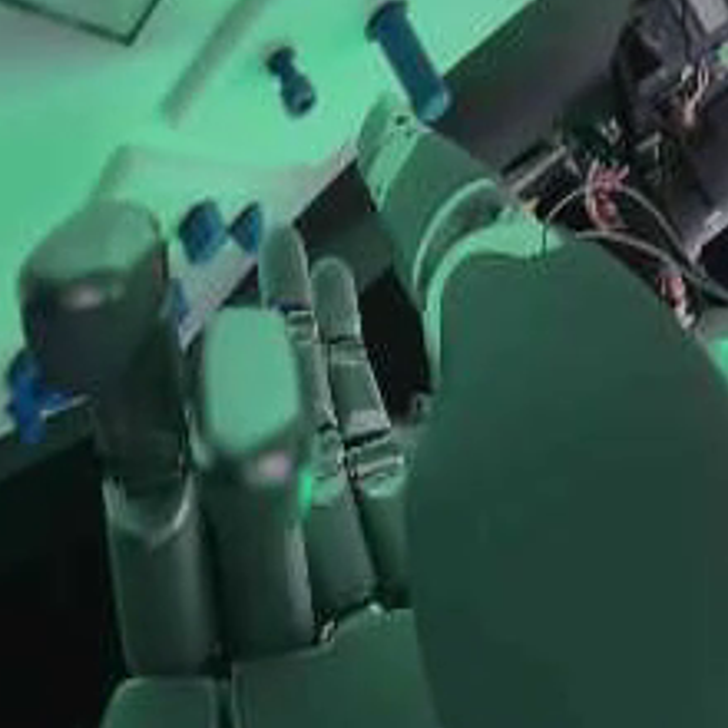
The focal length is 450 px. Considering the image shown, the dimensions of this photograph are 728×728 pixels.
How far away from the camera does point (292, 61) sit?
15.7cm

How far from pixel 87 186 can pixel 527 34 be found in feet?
0.957

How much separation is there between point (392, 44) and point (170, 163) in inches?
3.96

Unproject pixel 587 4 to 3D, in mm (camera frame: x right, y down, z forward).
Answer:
(168, -233, 278)

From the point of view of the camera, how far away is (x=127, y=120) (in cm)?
14.1

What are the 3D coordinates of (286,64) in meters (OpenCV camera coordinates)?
(-0.033, -0.090, 0.155)

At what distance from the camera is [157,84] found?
0.450ft

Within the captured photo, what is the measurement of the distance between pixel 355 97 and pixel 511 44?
142 millimetres

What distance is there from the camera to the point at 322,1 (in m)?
0.144

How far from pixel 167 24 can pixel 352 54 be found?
0.091 meters

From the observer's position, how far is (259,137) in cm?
20.0

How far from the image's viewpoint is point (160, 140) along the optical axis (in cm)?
16.1

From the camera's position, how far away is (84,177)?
0.484 ft

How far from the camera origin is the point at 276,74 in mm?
157

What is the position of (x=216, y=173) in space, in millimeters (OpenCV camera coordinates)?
(-73, -71, 203)

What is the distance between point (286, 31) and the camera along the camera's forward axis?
5.79 inches
